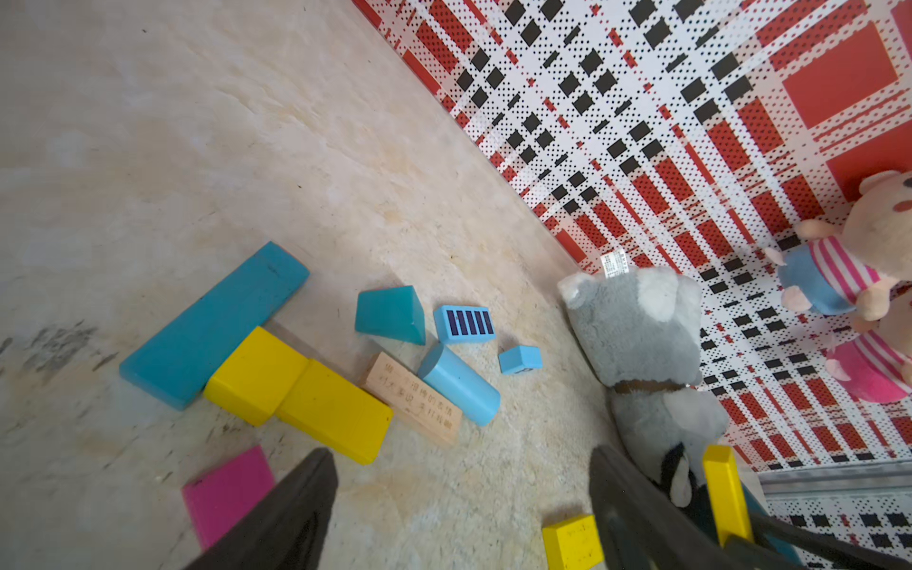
[request] More than 7 cm wide: is that true of the yellow block at (248, 386)?
[reply] nope
[request] In the real world, how long is the bare-wood block at (429, 412)?
[reply] 7.7 cm
[request] How far does the camera sit from the bare-wood block at (429, 412)?
[reply] 21.6 cm
[request] How far into the scene is the yellow bar at (723, 481), counting from the camera?
[reply] 21.2 cm
